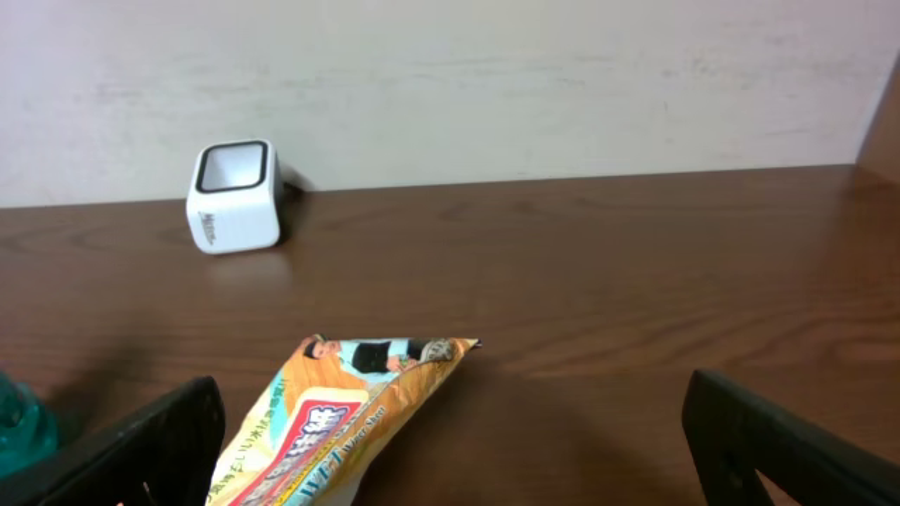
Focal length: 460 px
Along its own axes, the gripper should go toward the blue Listerine bottle at (30,440) by 24 centimeters left and 14 centimeters down.
I need to move sideways to line up with the snack bag at (352,387), and the move is 5 centimeters left.
Moving straight along its axis, the tool tip reaches the level of the blue Listerine bottle at (30,440) after 12 centimeters.
The gripper's remaining advance to be level with the snack bag at (352,387) is 13 centimeters.
